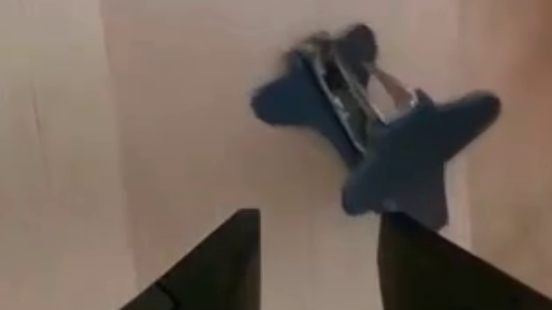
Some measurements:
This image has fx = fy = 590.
(1) Please report the distance between the lens and the bare tabletop located at 20,158.
A) 138 mm
B) 264 mm
Solution: A
(2) Give me the depth of the point at 540,252.
A) 317 mm
B) 172 mm
Solution: B
(3) is the point at 248,118 closer than 100 mm to the camera
A) No
B) Yes
Solution: A
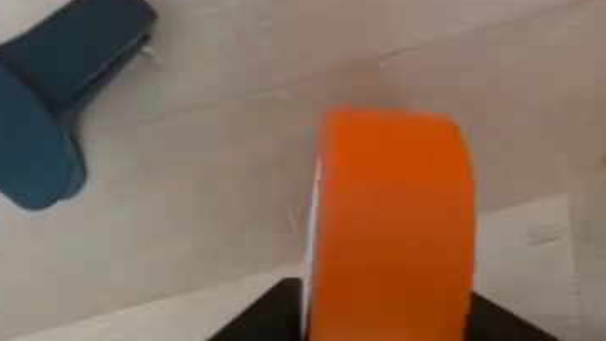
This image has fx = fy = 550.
(4) Please report the distance between the lens and the point at 296,167.
A) 299 mm
B) 653 mm
C) 1422 mm
D) 137 mm
Solution: D
(5) Give me the depth of the orange tape roll located at 391,266.
A) 186 mm
B) 121 mm
C) 287 mm
D) 79 mm
Solution: D
(6) is the point at 391,340 closer than 110 mm to the camera
A) No
B) Yes
Solution: B
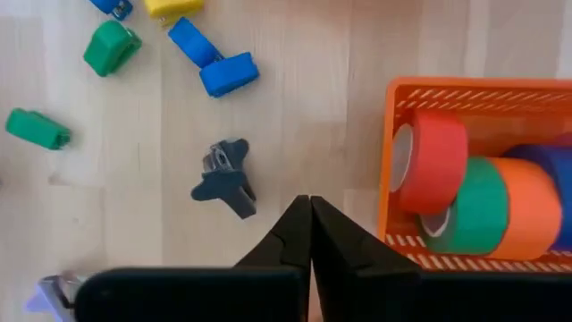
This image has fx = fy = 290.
(7) Please report the distance between the lens and the point at 154,75.
A) 55 mm
B) 109 mm
C) 217 mm
Solution: C
(8) Give me the depth of the point at 540,31.
A) 943 mm
B) 430 mm
C) 196 mm
Solution: C
(9) is the dark stapler remover located at 223,182 closer than 300 mm to the camera
A) Yes
B) No
Solution: A
